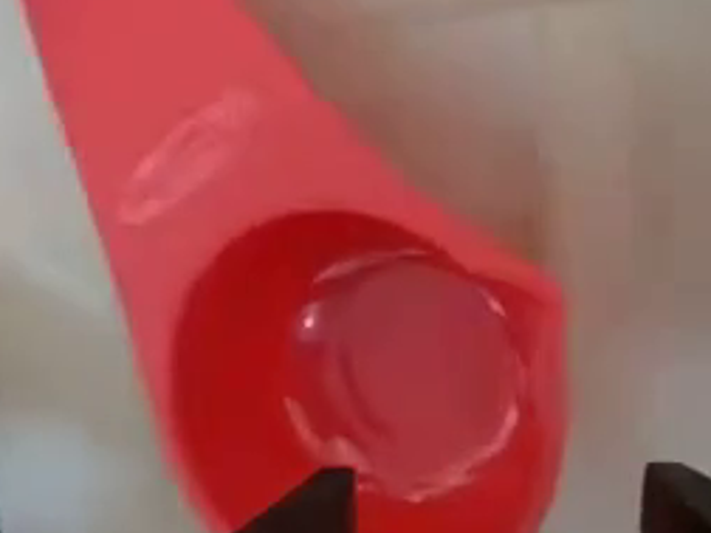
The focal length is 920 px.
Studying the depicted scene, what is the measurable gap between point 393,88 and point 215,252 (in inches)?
1.54

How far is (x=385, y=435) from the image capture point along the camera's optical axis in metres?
0.144

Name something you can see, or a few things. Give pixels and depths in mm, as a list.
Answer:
- red cup [345, 368]: 145 mm

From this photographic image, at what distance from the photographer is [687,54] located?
124 millimetres

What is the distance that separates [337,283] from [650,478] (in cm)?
5.8

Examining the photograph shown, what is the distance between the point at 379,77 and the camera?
0.142 metres

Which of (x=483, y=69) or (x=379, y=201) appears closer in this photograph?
(x=379, y=201)

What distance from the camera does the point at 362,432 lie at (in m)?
0.145

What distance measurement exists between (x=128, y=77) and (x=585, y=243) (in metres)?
0.070

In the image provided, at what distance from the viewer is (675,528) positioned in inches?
3.55

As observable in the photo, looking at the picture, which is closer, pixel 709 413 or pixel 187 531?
pixel 709 413

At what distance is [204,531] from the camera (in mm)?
181

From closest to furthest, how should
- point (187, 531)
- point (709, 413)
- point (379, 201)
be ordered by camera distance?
point (379, 201) → point (709, 413) → point (187, 531)

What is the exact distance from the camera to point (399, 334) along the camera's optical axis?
0.141 m

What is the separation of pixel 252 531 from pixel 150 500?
10.9 cm

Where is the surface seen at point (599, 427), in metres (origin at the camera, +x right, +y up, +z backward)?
(0.039, -0.026, -0.143)

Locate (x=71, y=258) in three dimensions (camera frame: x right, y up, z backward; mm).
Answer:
(-53, 1, -175)

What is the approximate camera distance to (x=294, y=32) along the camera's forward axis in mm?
146
